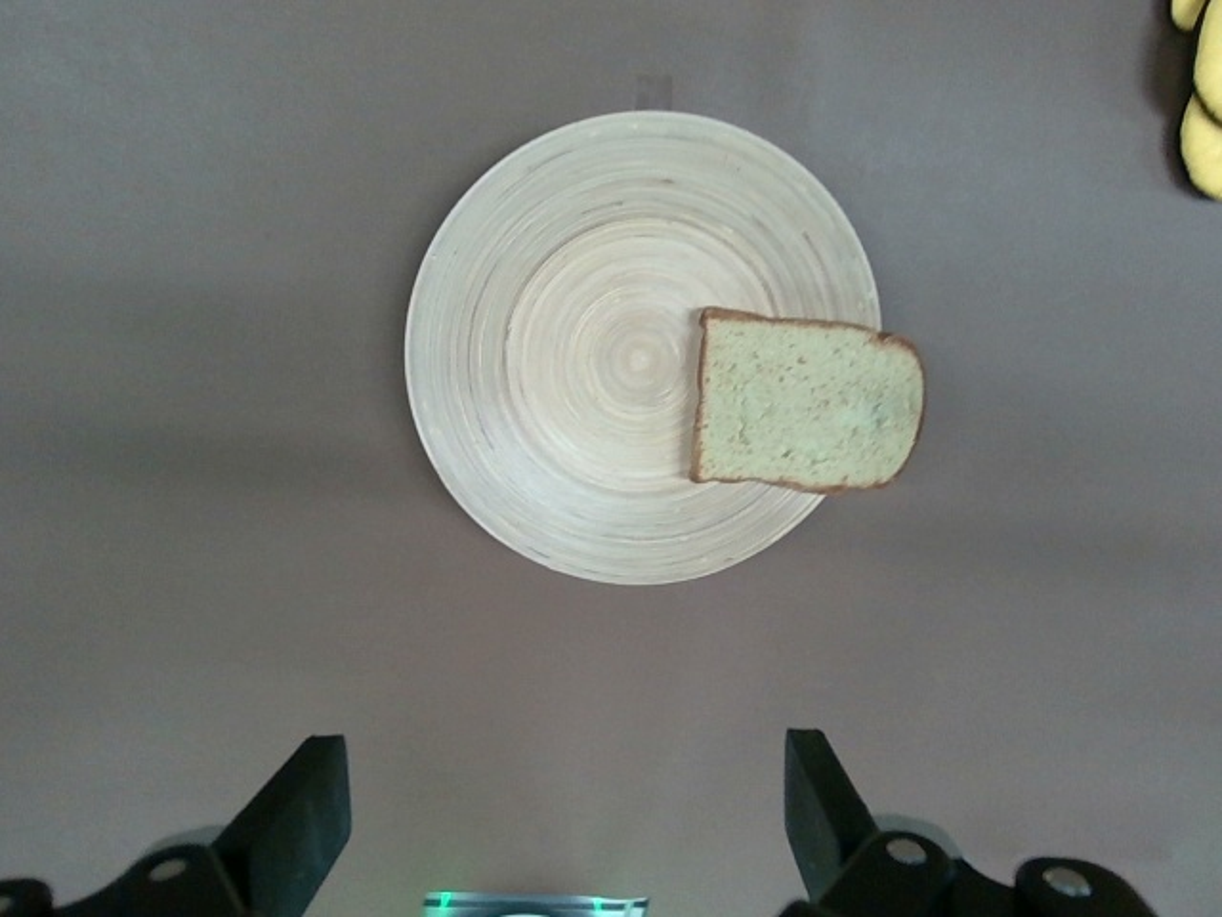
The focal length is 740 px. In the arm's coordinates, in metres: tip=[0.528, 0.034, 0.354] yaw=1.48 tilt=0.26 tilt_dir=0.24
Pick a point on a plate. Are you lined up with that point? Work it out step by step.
Plate: at (573, 383)
Spot straight below the gripper: (552, 387)
Gap right in the picture ≈ 0.015 m
Gap up in the picture ≈ 0.001 m
Picture right, in the arm's axes = (cos(yaw), sin(yaw)) = (cos(1.48), sin(1.48)) = (0.091, 0.996)
Picture up, in the arm's axes = (-sin(yaw), cos(yaw)) = (-0.996, 0.091)
Move = gap right · picture right + gap up · picture up = 0.015 · (0.091, 0.996) + 0.001 · (-0.996, 0.091) = (0.000, 0.015) m
Goal = tip + move = (0.528, 0.034) + (0.000, 0.015) = (0.528, 0.049) m
Distance to move = √(0.000² + 0.015²) = 0.015 m
Lined up (within 0.02 m)? 0.015 < 0.02, so yes
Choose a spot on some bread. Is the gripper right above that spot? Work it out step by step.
Bread: at (802, 402)
Spot straight below the gripper: (552, 387)
Gap right in the picture ≈ 0.160 m
Gap up in the picture ≈ -0.008 m
Picture right, in the arm's axes = (cos(yaw), sin(yaw)) = (cos(1.48), sin(1.48)) = (0.091, 0.996)
Picture up, in the arm's axes = (-sin(yaw), cos(yaw)) = (-0.996, 0.091)
Move = gap right · picture right + gap up · picture up = 0.160 · (0.091, 0.996) + (-0.008) · (-0.996, 0.091) = (0.023, 0.159) m
Goal = tip + move = (0.528, 0.034) + (0.023, 0.159) = (0.551, 0.193) m
Distance to move = √(0.023² + 0.159²) = 0.161 m
Lined up (within 0.02 m)? 0.161 ≥ 0.02, so no
